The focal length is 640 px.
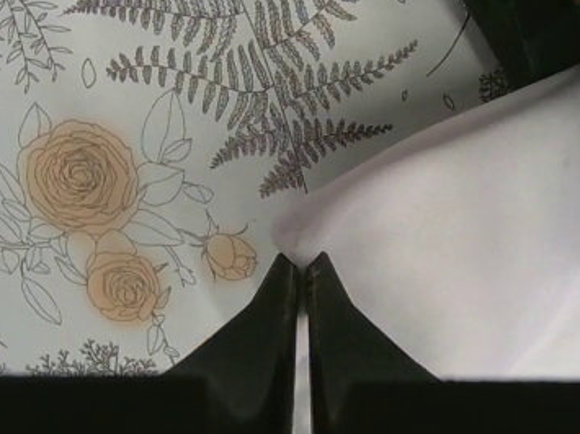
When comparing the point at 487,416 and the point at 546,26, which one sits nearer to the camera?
the point at 487,416

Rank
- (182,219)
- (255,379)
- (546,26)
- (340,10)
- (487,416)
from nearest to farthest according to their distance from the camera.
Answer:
(487,416), (255,379), (546,26), (340,10), (182,219)

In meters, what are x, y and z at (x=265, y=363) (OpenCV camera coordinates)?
(-0.003, 0.019, 0.085)

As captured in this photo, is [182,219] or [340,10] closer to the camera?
[340,10]

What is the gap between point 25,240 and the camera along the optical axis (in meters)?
0.226

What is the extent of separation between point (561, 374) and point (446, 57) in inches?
4.66

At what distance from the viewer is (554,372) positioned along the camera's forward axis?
0.225 metres

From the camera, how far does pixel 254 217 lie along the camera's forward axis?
0.726 ft

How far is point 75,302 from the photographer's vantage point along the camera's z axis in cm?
23.3

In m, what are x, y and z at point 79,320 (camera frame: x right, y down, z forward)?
(-0.076, 0.037, 0.235)

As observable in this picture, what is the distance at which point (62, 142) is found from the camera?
0.215m

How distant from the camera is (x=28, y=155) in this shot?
0.216 metres

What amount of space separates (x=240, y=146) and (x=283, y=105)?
20mm

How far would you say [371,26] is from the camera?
201mm

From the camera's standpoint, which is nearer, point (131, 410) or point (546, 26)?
point (131, 410)

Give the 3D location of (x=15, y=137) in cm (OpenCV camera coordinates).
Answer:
(-9.1, -2.6, 21.4)

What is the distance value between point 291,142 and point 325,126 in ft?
0.041

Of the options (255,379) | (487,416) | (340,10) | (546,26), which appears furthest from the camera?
(340,10)

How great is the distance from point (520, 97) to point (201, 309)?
5.08 inches

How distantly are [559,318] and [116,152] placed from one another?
16.0 cm

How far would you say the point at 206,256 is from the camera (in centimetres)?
22.6

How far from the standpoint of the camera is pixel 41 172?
0.715 ft

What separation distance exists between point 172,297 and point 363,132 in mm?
89
